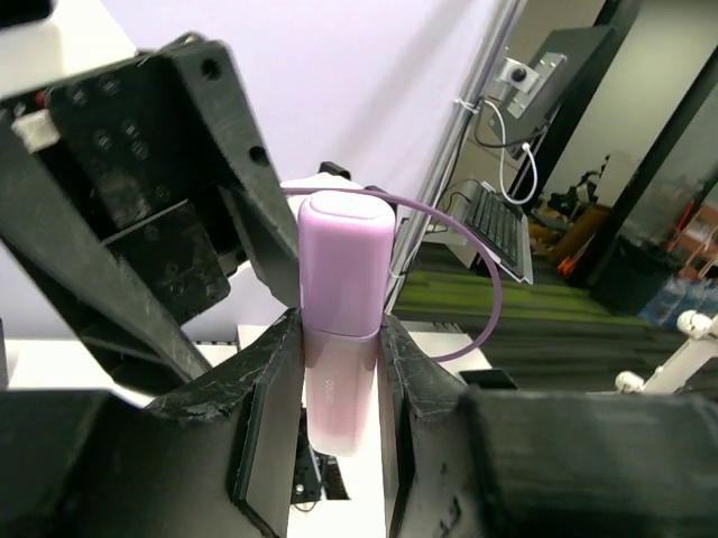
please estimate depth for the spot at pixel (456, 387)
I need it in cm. 8
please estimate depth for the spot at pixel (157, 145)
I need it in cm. 16
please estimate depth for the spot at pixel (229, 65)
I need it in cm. 16
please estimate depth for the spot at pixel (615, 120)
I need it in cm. 382
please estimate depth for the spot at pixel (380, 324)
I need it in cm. 13
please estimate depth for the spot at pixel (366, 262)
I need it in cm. 11
